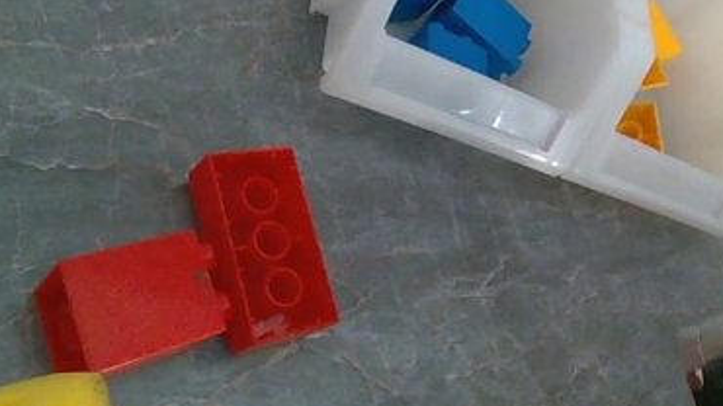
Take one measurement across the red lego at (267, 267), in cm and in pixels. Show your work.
Real size ≈ 6.3 cm
Edge pixels: (237, 153), (286, 338)
Size in pixels = √((286 − 237)² + (338 − 153)²) = 191 px
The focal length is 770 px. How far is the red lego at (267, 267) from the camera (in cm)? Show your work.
Depth = focal length × real size / size in pixels = 770 × 6.3 / 191 = 25.4 cm
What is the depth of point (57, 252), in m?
0.231
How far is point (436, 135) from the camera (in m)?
0.348
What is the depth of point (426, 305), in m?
0.306
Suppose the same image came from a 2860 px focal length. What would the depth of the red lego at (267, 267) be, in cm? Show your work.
Depth = focal length × real size / size in pixels = 2860 × 6.3 / 191 = 94.3 cm
